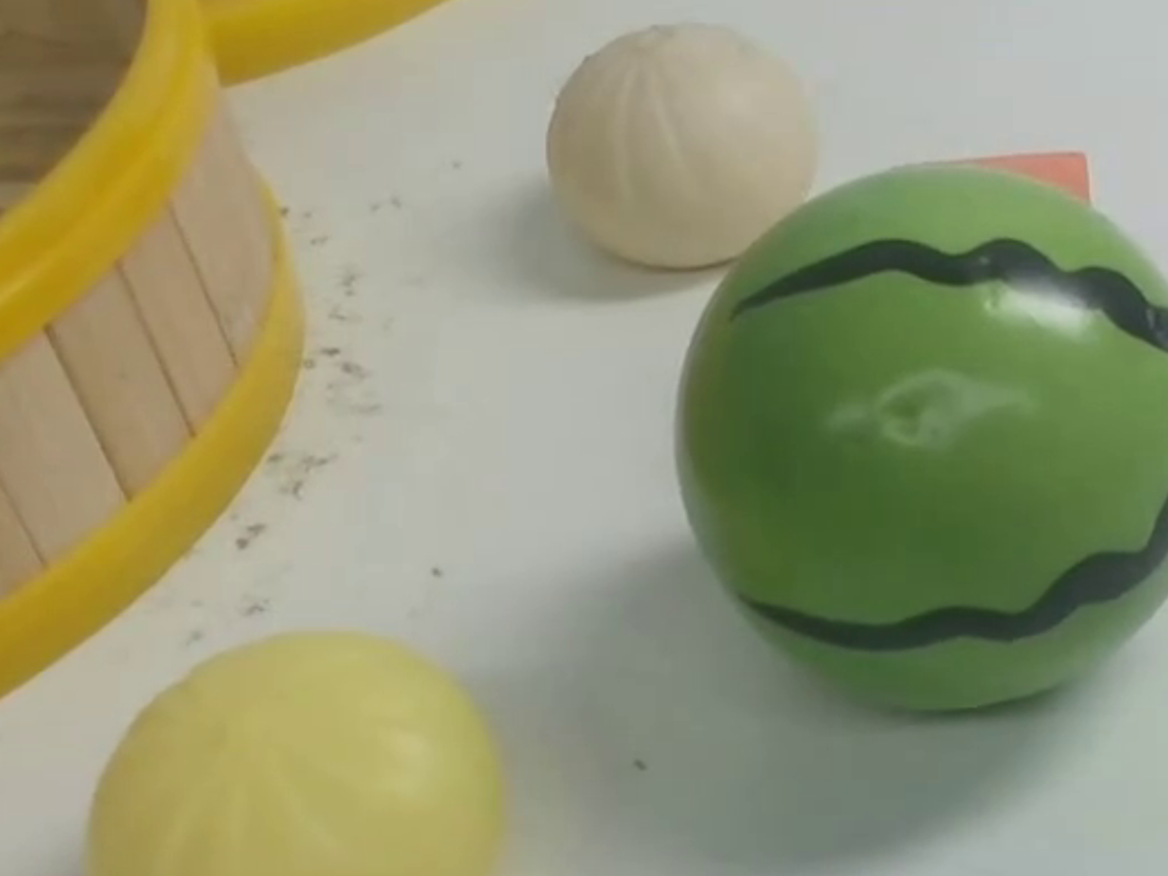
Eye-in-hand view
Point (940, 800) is 0.0 centimetres above the table.
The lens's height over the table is 22.1 centimetres.
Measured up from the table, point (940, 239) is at 7.6 centimetres.
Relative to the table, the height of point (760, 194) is 1.7 centimetres.
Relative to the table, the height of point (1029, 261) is 7.3 centimetres.
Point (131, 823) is 3.3 centimetres above the table.
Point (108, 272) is 5.3 centimetres above the table.
